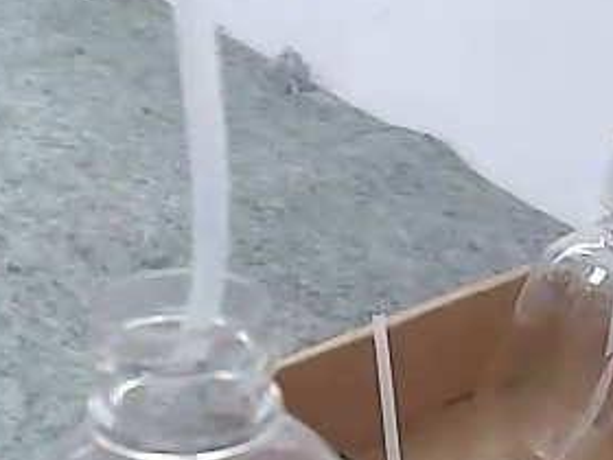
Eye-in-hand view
Input: Along the viewing direction, how far away is the spot at [386, 62]?
Output: 22.6 in
Input: The spot at [408, 165] vs the spot at [388, 336]: how much deeper into the scene is the first?
Output: 9.0 in
Input: Between the spot at [1, 404] and the spot at [228, 261], how much farther out is the latter?
Output: 4.1 in
Input: how far between the spot at [386, 62] and the spot at [228, 261]
Output: 8.4 in
Input: From where this photo was taken, how far away is the spot at [487, 97]?
Output: 21.2 in
